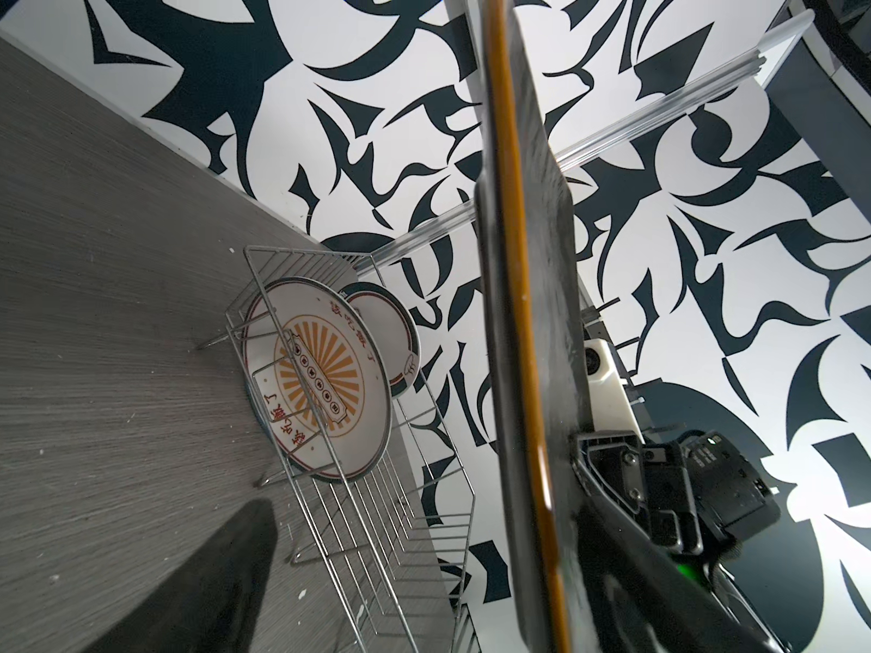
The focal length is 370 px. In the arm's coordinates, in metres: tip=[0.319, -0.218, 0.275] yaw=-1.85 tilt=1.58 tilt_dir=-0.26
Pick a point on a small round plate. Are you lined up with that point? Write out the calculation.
Small round plate: pixel (333, 357)
Where the gripper would land if lowered straight down: (418, 523)
Gap right in the image ≈ 0.056 m (as if seen from straight overhead; perspective puts the point's pixel left of the landing spot)
Gap up in the image ≈ 0.245 m
Image right, in the arm's axes = (cos(yaw), sin(yaw)) = (cos(-1.85), sin(-1.85)) = (-0.276, -0.961)
Image up, in the arm's axes = (-sin(yaw), cos(yaw)) = (0.961, -0.276)
Move = gap right × image right + gap up × image up = 0.056 × (-0.276, -0.961) + 0.245 × (0.961, -0.276) = (0.220, -0.121) m
New position = tip + move = (0.319, -0.218) + (0.220, -0.121) = (0.539, -0.339) m
Distance to move = √(0.220² + (-0.121)²) = 0.251 m
Lined up (within 0.02 m)? 0.251 ≥ 0.02, so no
